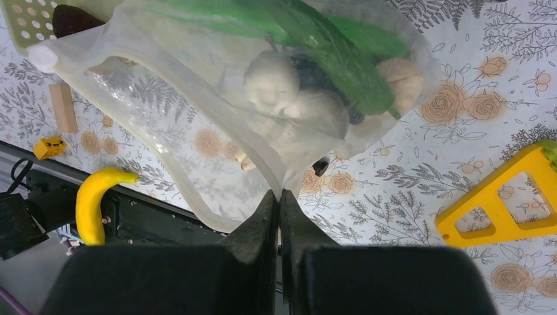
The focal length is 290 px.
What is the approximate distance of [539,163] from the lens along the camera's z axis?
0.28m

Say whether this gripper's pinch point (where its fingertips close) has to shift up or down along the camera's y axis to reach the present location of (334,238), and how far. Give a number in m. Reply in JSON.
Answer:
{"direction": "down", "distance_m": 0.085}

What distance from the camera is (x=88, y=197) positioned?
1.423 ft

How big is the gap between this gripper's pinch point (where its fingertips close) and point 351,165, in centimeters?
21.4

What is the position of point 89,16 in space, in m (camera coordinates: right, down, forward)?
(-0.254, -0.192, 0.372)

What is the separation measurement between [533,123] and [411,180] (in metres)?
0.13

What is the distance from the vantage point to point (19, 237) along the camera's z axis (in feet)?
1.25

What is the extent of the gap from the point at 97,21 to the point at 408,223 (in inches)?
18.92

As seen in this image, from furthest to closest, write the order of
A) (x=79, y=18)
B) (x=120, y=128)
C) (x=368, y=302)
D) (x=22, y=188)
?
(x=22, y=188)
(x=120, y=128)
(x=79, y=18)
(x=368, y=302)

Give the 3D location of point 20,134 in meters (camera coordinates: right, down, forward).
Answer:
(-0.462, -0.046, 0.498)

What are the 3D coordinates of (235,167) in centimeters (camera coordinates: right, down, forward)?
(-6.3, 0.9, 39.3)

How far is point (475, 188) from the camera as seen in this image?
1.015ft

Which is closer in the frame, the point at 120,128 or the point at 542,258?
the point at 542,258

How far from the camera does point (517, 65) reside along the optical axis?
274 millimetres

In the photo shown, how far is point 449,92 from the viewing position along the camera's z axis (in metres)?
0.30

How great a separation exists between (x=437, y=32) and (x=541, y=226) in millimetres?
228

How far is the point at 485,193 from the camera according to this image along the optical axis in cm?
29.9

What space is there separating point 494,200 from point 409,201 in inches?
3.27

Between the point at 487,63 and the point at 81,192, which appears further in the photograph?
the point at 81,192

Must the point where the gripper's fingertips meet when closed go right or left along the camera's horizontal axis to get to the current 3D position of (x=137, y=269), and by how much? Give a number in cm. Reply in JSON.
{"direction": "left", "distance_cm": 1.6}

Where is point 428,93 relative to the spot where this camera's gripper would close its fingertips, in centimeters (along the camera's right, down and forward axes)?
(15.7, -8.9, 14.9)

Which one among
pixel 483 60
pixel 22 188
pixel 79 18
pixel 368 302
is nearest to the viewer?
pixel 368 302

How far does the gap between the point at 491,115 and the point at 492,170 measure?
60 mm

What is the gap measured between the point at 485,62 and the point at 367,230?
225mm

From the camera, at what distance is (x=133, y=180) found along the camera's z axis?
43.5 cm

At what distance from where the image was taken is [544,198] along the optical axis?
0.953 ft

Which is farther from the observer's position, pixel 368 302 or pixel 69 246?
pixel 69 246
